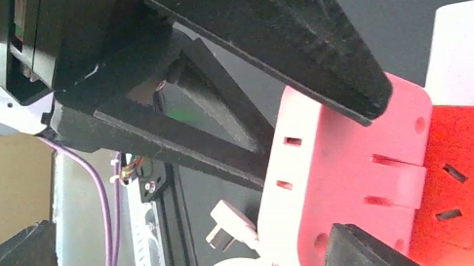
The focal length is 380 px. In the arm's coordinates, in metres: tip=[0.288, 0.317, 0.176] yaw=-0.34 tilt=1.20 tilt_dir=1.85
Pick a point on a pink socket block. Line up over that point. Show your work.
Pink socket block: pixel (336, 170)
Spot straight below the gripper: (274, 248)
Offset right in the picture ≈ 0.018 m
Offset up in the picture ≈ 0.020 m
Picture right, in the arm's axes = (cos(yaw), sin(yaw)) = (cos(-0.34), sin(-0.34)) = (0.943, -0.333)
Picture up, in the arm's axes = (-sin(yaw), cos(yaw)) = (0.333, 0.943)
Move = offset right × picture right + offset up × picture up = 0.018 × (0.943, -0.333) + 0.020 × (0.333, 0.943) = (0.024, 0.013) m
New position = tip + move = (0.288, 0.317) + (0.024, 0.013) = (0.312, 0.330) m
Distance to move = √(0.024² + 0.013²) = 0.027 m
Lined up before moving (within 0.02 m)? 0.027 ≥ 0.02, so no
